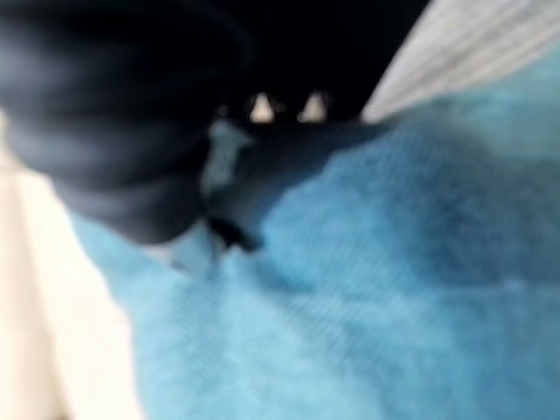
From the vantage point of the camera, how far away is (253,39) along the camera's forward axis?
0.071 m

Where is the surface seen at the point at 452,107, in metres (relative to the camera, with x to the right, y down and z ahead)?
(0.072, -0.045, 0.108)

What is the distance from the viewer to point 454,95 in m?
0.114

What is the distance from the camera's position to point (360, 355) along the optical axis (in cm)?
9.7

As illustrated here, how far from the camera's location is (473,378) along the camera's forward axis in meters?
0.085

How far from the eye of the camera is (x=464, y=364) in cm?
8.7

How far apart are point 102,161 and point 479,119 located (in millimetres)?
128

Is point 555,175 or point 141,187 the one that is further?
point 555,175

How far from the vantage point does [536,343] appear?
0.081 metres

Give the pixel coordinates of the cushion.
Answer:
(394, 289)

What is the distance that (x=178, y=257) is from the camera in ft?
0.325

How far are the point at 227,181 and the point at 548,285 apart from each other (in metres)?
0.115

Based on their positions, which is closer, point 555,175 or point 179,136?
point 179,136

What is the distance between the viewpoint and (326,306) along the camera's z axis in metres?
0.102

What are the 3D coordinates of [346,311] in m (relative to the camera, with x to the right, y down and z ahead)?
(0.029, 0.032, 0.100)

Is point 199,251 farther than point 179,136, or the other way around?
point 199,251

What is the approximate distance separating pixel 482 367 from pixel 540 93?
107 mm

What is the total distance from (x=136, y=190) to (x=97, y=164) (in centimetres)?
1.1
